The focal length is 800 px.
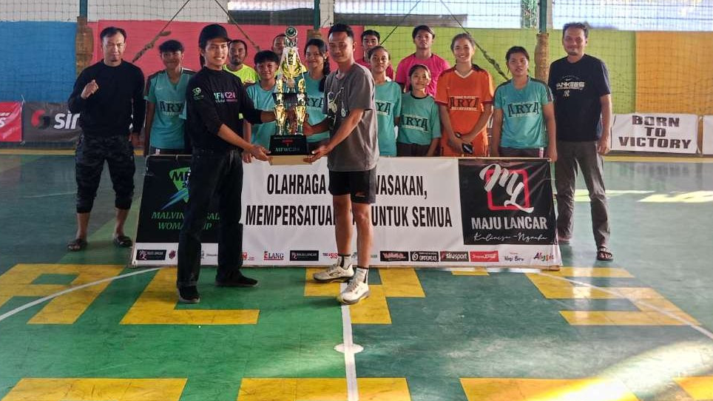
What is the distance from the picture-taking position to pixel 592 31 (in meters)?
20.1

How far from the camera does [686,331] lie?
18.0ft

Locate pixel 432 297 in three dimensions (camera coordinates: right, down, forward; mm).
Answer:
(594, 763, 6262)

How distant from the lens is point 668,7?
68.2ft

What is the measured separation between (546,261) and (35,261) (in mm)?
4634

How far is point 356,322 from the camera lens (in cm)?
559

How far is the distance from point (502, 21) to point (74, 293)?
54.0ft

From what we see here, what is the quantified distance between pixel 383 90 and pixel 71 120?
37.5 feet

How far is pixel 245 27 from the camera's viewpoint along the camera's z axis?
1902 centimetres

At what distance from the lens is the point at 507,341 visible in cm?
523

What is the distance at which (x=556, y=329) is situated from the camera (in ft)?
17.9

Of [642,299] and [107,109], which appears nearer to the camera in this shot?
[642,299]

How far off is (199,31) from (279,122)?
13065 mm

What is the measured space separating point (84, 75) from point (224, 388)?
14.2ft

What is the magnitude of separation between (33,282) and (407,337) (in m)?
3.26

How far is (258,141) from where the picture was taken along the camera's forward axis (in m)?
7.65

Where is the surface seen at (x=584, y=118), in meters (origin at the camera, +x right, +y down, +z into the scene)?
(2.21, -0.79, 7.73)

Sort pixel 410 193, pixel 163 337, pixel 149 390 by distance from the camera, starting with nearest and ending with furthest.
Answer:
pixel 149 390
pixel 163 337
pixel 410 193

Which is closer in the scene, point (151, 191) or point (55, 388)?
point (55, 388)

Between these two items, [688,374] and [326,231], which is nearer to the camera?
[688,374]

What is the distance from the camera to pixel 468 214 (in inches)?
289

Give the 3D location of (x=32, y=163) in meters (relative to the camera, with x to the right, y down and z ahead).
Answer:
(-5.83, -0.67, 14.33)

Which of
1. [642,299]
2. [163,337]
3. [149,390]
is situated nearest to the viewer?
[149,390]
